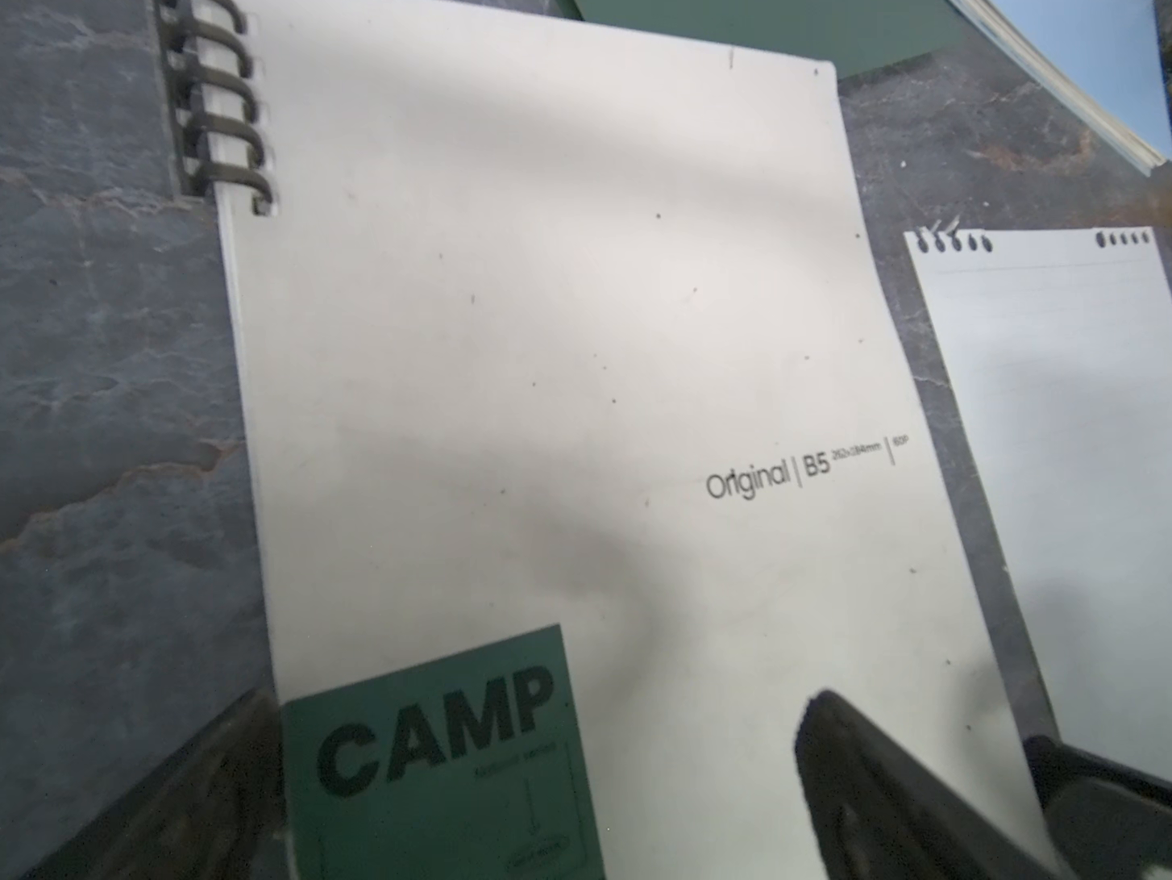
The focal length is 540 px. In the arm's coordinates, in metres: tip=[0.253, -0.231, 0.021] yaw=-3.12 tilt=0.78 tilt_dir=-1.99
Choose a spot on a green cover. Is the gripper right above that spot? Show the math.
Green cover: pixel (432, 756)
Going straight down, the gripper lands at: (512, 684)
Offset right in the image ~ -0.015 m
Offset up in the image ~ -0.011 m
Image right, in the arm's axes = (cos(yaw), sin(yaw)) = (cos(-3.12), sin(-3.12)) = (-1.000, -0.022)
Image up, in the arm's axes = (-sin(yaw), cos(yaw)) = (0.022, -1.000)
Move = offset right * image right + offset up * image up = -0.015 * (-1.000, -0.022) + (-0.011) * (0.022, -1.000) = (0.015, 0.011) m
Target = tip + move = (0.253, -0.231) + (0.015, 0.011) = (0.268, -0.220) m
Length of the move = sqrt(0.015**2 + 0.011**2) = 0.019 m
Lined up (within 0.02 m)? 0.019 < 0.02, so yes
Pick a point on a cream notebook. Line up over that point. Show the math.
Cream notebook: pixel (583, 404)
Going straight down, the gripper lands at: (512, 684)
Offset right in the image ~ 0.018 m
Offset up in the image ~ 0.056 m
Image right, in the arm's axes = (cos(yaw), sin(yaw)) = (cos(-3.12), sin(-3.12)) = (-1.000, -0.022)
Image up, in the arm's axes = (-sin(yaw), cos(yaw)) = (0.022, -1.000)
Move = offset right * image right + offset up * image up = 0.018 * (-1.000, -0.022) + 0.056 * (0.022, -1.000) = (-0.017, -0.056) m
Target = tip + move = (0.253, -0.231) + (-0.017, -0.056) = (0.236, -0.287) m
Length of the move = sqrt((-0.017)**2 + (-0.056)**2) = 0.059 m
Lined up to begin with (within 0.02 m)? 0.059 >= 0.02, so no
